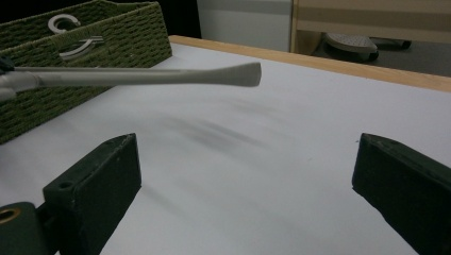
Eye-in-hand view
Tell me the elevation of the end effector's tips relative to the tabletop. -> The drop is 133 mm.
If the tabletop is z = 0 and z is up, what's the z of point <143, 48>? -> It's 46 mm up.
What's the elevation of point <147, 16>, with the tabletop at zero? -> It's 101 mm up.
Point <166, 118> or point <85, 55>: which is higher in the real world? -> It's point <85, 55>.
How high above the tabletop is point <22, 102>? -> It's 47 mm up.
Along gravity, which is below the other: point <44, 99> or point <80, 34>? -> Point <44, 99> is lower.
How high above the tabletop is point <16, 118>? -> It's 29 mm up.
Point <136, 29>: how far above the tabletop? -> It's 87 mm up.
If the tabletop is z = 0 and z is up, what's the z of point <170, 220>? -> It's 0 mm up.
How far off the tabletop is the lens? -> The camera is at 210 mm.
